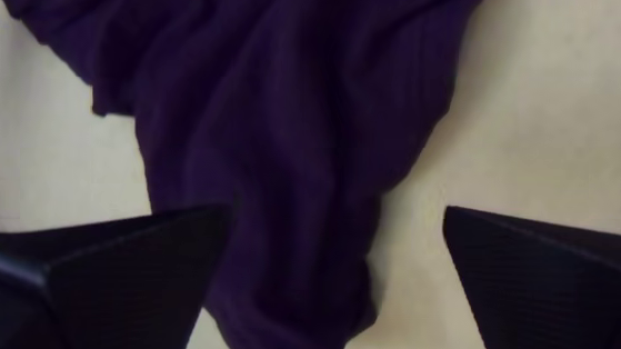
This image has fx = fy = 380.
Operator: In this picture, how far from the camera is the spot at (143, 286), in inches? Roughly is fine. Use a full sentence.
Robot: The depth of the spot at (143, 286) is 3 inches.
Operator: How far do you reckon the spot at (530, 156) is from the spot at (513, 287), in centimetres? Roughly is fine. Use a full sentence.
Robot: Measured point to point, the spot at (530, 156) and the spot at (513, 287) are 13 centimetres apart.
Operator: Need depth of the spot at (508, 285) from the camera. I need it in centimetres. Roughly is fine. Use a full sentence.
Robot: From the lens, the spot at (508, 285) is about 8 centimetres away.
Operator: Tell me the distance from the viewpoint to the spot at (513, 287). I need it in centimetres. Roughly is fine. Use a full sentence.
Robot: The distance between the lens and the spot at (513, 287) is 7 centimetres.
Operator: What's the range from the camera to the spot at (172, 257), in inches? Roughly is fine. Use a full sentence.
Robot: The camera is separated from the spot at (172, 257) by 3 inches.
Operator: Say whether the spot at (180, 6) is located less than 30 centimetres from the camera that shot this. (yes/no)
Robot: Yes
